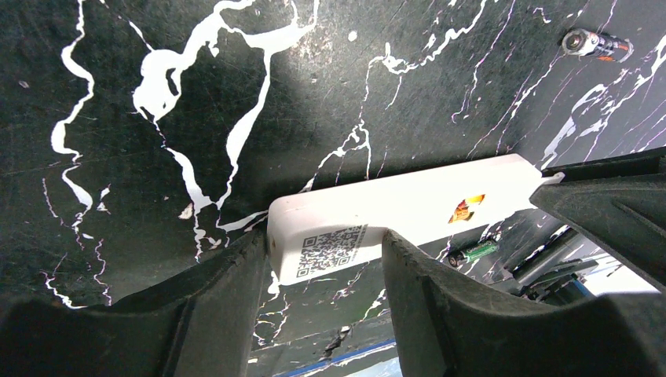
camera range to the spot at (603, 142): 23.8 centimetres
the battery located at (597, 43) z distance from camera: 14.2 centimetres
the spot at (424, 238) depth: 16.8 centimetres
the spot at (531, 232) farther than the spot at (539, 201) by: 11.7 centimetres
